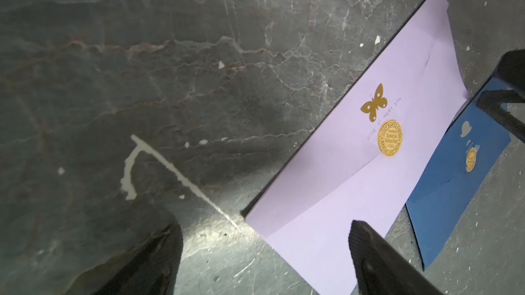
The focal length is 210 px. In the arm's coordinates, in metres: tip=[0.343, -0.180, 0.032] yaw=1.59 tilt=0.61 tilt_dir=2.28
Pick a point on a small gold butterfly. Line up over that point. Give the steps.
Small gold butterfly: pixel (380, 102)
Going straight down, the gripper lands at: (248, 216)
Gap right in the image ≈ 0.103 m
Gap up in the image ≈ 0.055 m
Image right, in the arm's axes = (cos(yaw), sin(yaw)) = (cos(1.59), sin(1.59)) = (-0.019, 1.000)
Image up, in the arm's axes = (-sin(yaw), cos(yaw)) = (-1.000, -0.019)
Move = gap right * image right + gap up * image up = 0.103 * (-0.019, 1.000) + 0.055 * (-1.000, -0.019) = (-0.057, 0.102) m
Target = tip + move = (0.343, -0.180) + (-0.057, 0.102) = (0.286, -0.078) m
Length of the move = sqrt((-0.057)^2 + 0.102^2) = 0.117 m
Lined up before the move (within 0.02 m)? 0.117 >= 0.02, so no
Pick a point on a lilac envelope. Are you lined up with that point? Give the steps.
Lilac envelope: pixel (340, 183)
Going straight down, the gripper lands at: (248, 216)
Gap right in the image ≈ 0.067 m
Gap up in the image ≈ 0.005 m
Image right, in the arm's axes = (cos(yaw), sin(yaw)) = (cos(1.59), sin(1.59)) = (-0.019, 1.000)
Image up, in the arm's axes = (-sin(yaw), cos(yaw)) = (-1.000, -0.019)
Move = gap right * image right + gap up * image up = 0.067 * (-0.019, 1.000) + 0.005 * (-1.000, -0.019) = (-0.006, 0.067) m
Target = tip + move = (0.343, -0.180) + (-0.006, 0.067) = (0.337, -0.113) m
Length of the move = sqrt((-0.006)^2 + 0.067^2) = 0.067 m
Lined up (within 0.02 m)? 0.067 >= 0.02, so no
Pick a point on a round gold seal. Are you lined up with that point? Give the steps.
Round gold seal: pixel (390, 132)
Going straight down, the gripper lands at: (248, 216)
Gap right in the image ≈ 0.118 m
Gap up in the image ≈ 0.033 m
Image right, in the arm's axes = (cos(yaw), sin(yaw)) = (cos(1.59), sin(1.59)) = (-0.019, 1.000)
Image up, in the arm's axes = (-sin(yaw), cos(yaw)) = (-1.000, -0.019)
Move = gap right * image right + gap up * image up = 0.118 * (-0.019, 1.000) + 0.033 * (-1.000, -0.019) = (-0.035, 0.117) m
Target = tip + move = (0.343, -0.180) + (-0.035, 0.117) = (0.308, -0.063) m
Length of the move = sqrt((-0.035)^2 + 0.117^2) = 0.122 m
Lined up (within 0.02 m)? 0.122 >= 0.02, so no
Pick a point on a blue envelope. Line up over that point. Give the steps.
Blue envelope: pixel (476, 140)
Going straight down, the gripper lands at: (248, 216)
Gap right in the image ≈ 0.273 m
Gap up in the image ≈ 0.013 m
Image right, in the arm's axes = (cos(yaw), sin(yaw)) = (cos(1.59), sin(1.59)) = (-0.019, 1.000)
Image up, in the arm's axes = (-sin(yaw), cos(yaw)) = (-1.000, -0.019)
Move = gap right * image right + gap up * image up = 0.273 * (-0.019, 1.000) + 0.013 * (-1.000, -0.019) = (-0.018, 0.273) m
Target = tip + move = (0.343, -0.180) + (-0.018, 0.273) = (0.325, 0.093) m
Length of the move = sqrt((-0.018)^2 + 0.273^2) = 0.274 m
Lined up before the move (within 0.02 m)? 0.274 >= 0.02, so no
